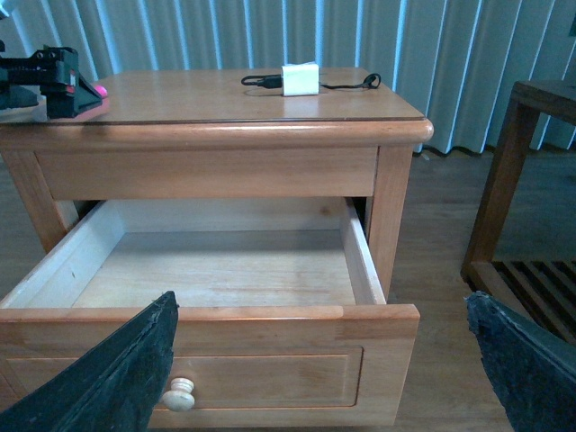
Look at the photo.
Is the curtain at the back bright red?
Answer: No, the curtain is a pale blue colour.
The spot at (342,18) further away than the spot at (347,371)? Answer yes or no.
Answer: yes
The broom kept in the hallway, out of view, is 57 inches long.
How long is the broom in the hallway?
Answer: The broom in the hallway is 57 inches long.
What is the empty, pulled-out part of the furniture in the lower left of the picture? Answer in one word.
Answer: Drawer
Out of the spot at (76,292) and the spot at (520,288), which is closer in?
Answer: spot at (76,292)
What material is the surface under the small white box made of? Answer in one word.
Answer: Wood
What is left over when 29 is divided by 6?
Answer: A remainder of 5
Please tell me whether the spot at (481,42) or the drawer at (226,313) is farther from the camera.
Answer: spot at (481,42)
